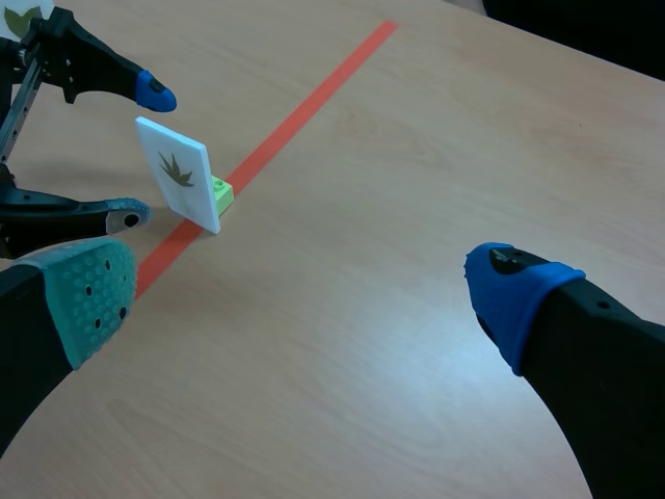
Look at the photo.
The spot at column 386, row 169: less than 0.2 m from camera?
nope
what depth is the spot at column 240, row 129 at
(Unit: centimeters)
around 41.6 cm
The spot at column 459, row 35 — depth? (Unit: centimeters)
around 53.7 cm
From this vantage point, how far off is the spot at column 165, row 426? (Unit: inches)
around 10.6 in
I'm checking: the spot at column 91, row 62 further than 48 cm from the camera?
nope
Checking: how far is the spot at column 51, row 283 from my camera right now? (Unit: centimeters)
around 8.1 cm
